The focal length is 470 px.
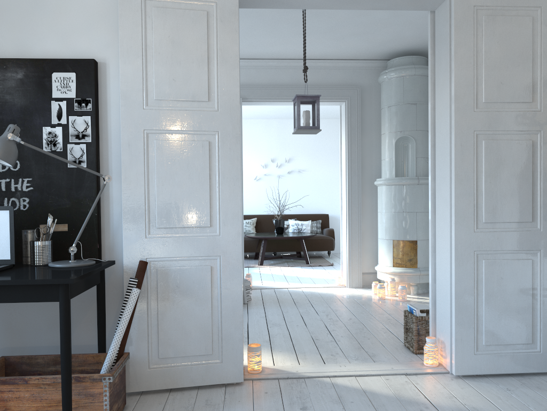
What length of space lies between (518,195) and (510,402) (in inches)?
46.4

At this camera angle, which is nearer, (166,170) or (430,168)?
(166,170)

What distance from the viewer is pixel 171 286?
269cm

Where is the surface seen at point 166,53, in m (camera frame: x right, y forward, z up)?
(-0.60, 2.66, 0.90)

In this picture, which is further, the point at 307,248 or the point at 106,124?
the point at 307,248

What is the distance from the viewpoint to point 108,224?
280cm

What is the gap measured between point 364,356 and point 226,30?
2300 mm

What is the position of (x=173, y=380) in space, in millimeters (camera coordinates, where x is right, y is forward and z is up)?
(-568, 2702, -949)

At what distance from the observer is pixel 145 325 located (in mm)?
2662

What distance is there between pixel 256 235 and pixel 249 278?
2.40 metres

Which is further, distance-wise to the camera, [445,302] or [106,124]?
[445,302]

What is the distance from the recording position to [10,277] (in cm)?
208

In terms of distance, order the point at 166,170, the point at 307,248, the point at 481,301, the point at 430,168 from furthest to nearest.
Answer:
1. the point at 307,248
2. the point at 430,168
3. the point at 481,301
4. the point at 166,170

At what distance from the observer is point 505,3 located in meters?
2.82

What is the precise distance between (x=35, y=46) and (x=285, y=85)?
11.4ft

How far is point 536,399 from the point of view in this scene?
2549mm

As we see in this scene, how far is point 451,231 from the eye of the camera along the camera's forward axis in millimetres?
2925

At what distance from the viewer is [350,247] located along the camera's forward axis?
5.91 m

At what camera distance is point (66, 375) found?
2.08 m

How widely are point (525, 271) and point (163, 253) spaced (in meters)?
2.16

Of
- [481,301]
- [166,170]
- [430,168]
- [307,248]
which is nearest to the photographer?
[166,170]

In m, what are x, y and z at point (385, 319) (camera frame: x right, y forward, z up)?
(1.02, 4.31, -0.96)

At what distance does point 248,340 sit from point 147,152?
1829 mm
